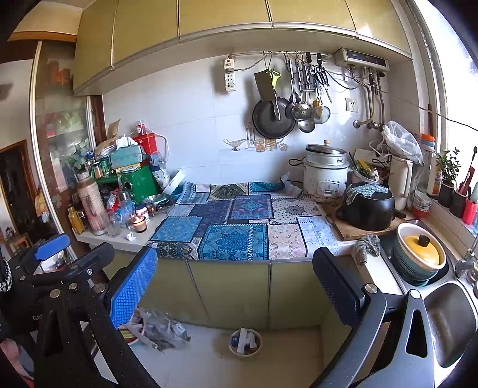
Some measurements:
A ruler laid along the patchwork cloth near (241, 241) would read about 251 millimeters.
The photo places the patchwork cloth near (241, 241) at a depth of 670 millimeters.
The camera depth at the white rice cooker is 766 millimeters.
